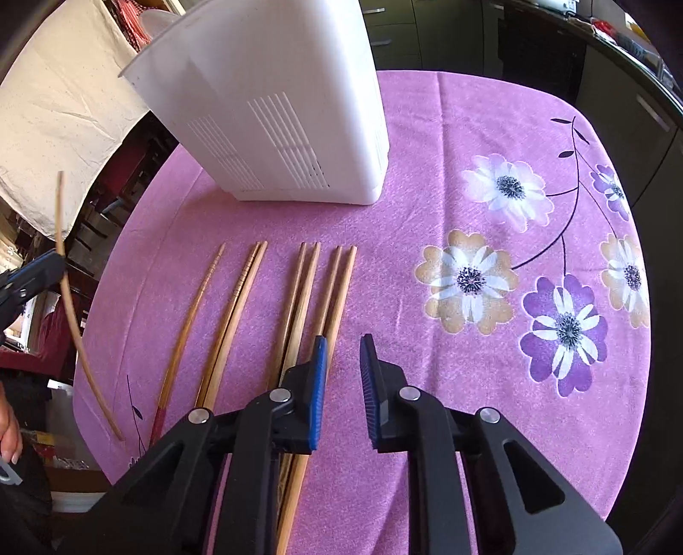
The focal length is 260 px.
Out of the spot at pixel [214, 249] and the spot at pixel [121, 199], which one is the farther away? the spot at pixel [121, 199]
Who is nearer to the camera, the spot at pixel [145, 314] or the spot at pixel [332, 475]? the spot at pixel [332, 475]
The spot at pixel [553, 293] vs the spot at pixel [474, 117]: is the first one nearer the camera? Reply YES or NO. YES
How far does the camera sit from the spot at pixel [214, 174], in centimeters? roughly 18.1 centimetres
